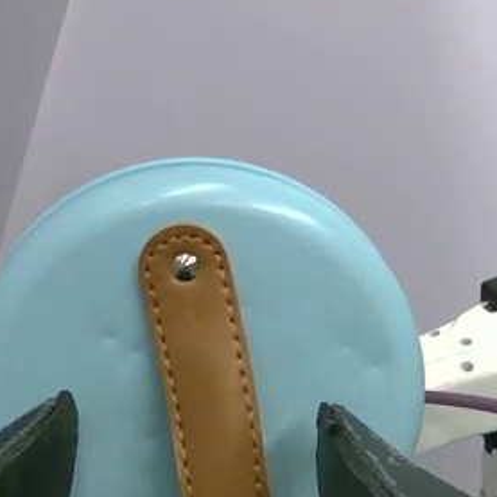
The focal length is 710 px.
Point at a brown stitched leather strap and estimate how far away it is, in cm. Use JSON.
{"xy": [185, 275], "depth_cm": 14.4}
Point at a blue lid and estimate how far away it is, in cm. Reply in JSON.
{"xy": [58, 323], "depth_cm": 14.8}
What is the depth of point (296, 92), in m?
0.814
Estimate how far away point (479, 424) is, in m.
0.388
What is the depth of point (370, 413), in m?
0.158
